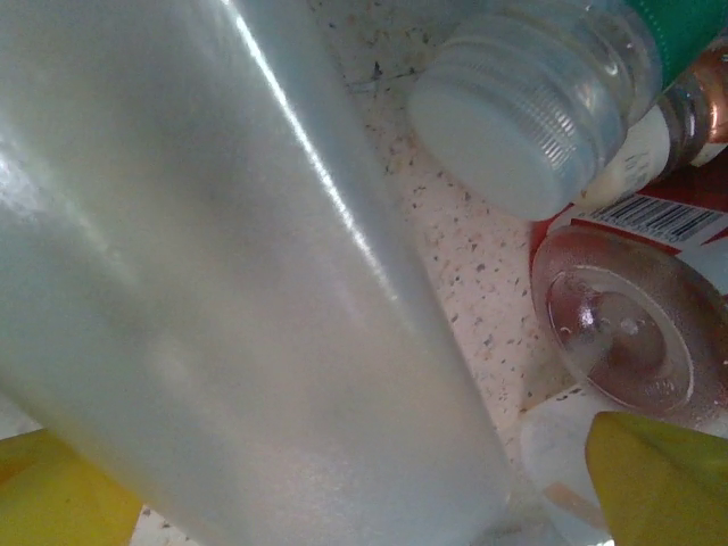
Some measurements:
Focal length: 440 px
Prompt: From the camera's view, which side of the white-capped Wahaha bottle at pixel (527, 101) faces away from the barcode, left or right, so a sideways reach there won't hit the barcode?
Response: left

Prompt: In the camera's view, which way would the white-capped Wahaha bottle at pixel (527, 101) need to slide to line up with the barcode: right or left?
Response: right

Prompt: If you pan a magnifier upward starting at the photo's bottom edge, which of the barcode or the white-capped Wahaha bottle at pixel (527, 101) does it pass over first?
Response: the barcode

